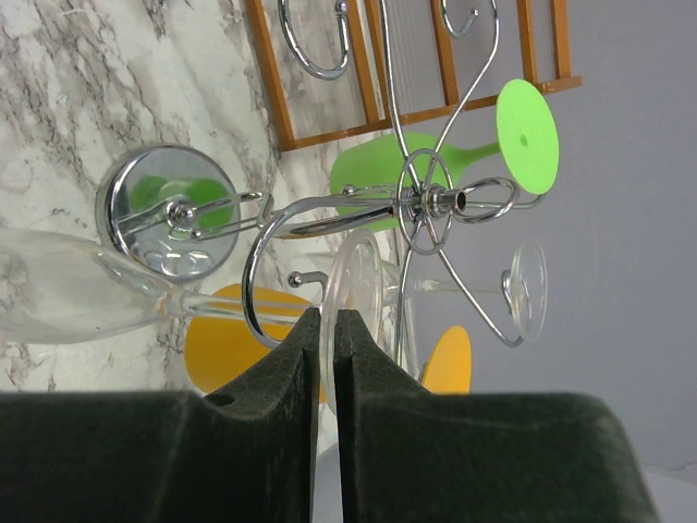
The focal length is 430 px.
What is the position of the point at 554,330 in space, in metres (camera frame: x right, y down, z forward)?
(0.292, 0.096, 0.610)

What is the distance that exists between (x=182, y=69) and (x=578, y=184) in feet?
1.61

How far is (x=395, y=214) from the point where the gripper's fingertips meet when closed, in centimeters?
10.0

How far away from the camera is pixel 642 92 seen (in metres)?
0.47

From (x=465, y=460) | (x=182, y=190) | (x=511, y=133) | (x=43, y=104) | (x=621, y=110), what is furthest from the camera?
(x=621, y=110)

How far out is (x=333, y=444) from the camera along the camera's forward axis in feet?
2.13

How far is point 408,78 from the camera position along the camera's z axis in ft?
2.03

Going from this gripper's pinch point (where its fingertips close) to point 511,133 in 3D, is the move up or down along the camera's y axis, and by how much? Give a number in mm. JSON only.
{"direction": "up", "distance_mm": 100}

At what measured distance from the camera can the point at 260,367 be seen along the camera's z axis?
0.09 m

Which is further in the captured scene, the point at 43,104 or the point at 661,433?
the point at 661,433

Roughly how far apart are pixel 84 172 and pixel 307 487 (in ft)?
1.34

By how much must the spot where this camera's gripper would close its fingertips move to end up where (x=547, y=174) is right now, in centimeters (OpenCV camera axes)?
(13.9, -7.8, 13.8)

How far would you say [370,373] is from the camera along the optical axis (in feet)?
0.29

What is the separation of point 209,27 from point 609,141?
0.48 metres

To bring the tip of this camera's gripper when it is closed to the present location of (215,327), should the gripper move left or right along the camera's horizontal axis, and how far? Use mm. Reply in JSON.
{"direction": "left", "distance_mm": 80}

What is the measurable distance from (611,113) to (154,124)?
0.51 metres

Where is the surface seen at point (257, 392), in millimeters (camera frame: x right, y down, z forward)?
(-17, 23, 78)

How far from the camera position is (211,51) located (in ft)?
1.56

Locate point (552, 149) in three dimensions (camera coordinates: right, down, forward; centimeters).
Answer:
(14.0, -7.9, 29.5)

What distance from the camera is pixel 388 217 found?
23.9cm

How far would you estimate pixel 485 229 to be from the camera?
64.2cm

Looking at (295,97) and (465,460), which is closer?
(465,460)

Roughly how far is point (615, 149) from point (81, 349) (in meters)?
0.62

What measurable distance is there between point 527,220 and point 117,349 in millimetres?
529

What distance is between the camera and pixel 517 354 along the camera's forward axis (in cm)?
65.9

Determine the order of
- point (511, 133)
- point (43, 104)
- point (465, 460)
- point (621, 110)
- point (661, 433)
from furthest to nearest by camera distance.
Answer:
point (661, 433)
point (621, 110)
point (43, 104)
point (511, 133)
point (465, 460)

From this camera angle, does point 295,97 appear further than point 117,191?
Yes
